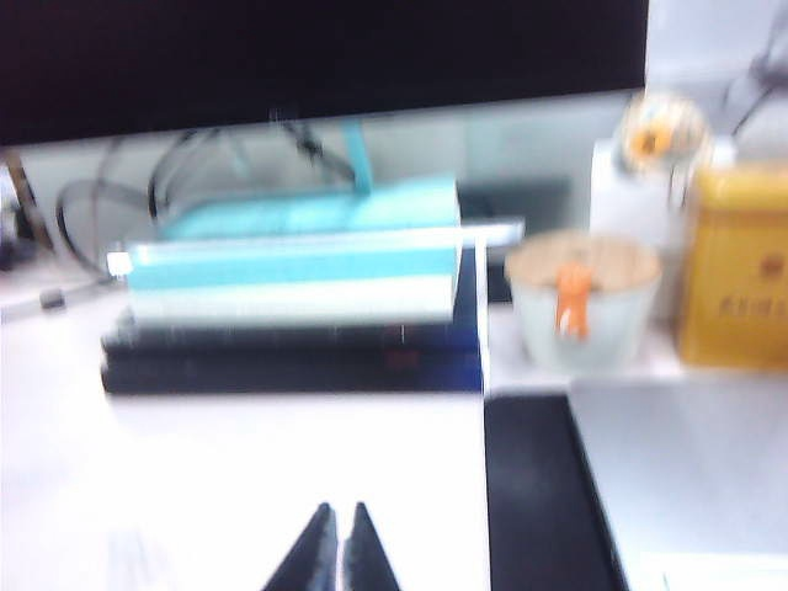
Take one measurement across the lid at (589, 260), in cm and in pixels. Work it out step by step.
True size ≈ 10.3 cm
Edges: (508, 255), (660, 266)
Size in the image = √((660 - 508)² + (266 - 255)²) = 152 px
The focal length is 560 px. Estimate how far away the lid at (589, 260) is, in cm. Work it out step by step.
Distance from the camera = focal length × true size / size in the image = 560 × 10.3 / 152 = 37.9 cm
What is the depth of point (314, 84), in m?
0.418
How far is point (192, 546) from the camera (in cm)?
30.1
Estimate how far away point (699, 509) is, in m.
0.264
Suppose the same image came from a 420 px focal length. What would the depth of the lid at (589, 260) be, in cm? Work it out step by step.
Distance from the camera = focal length × true size / size in the image = 420 × 10.3 / 152 = 28.5 cm
